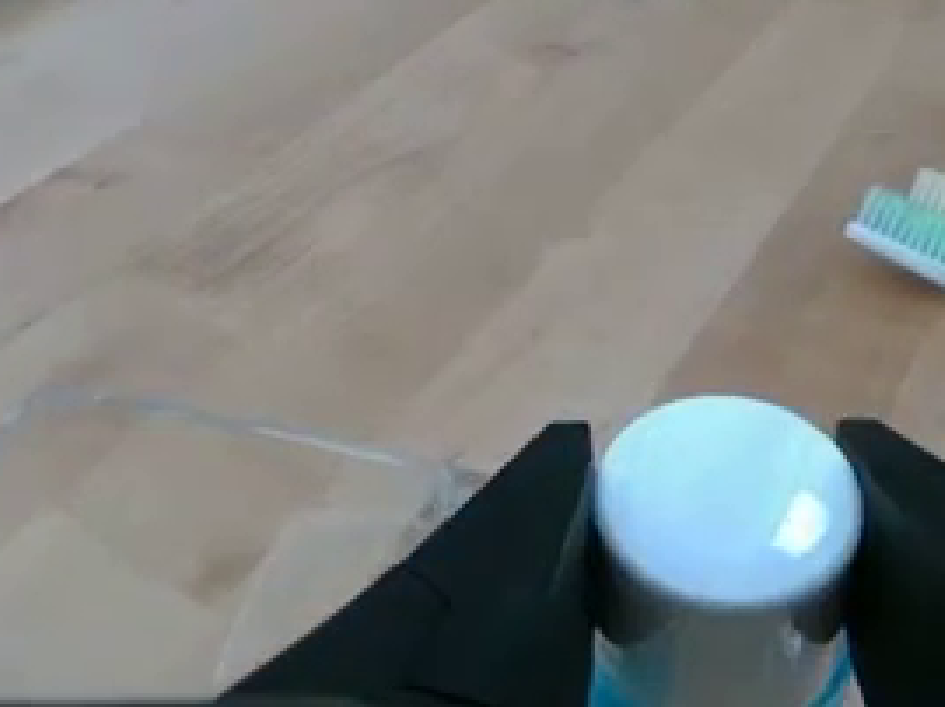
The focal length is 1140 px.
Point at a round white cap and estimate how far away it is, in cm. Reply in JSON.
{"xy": [726, 498], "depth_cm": 9.2}
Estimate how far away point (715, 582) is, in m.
0.09
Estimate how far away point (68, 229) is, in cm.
30.2
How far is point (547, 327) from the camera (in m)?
0.28
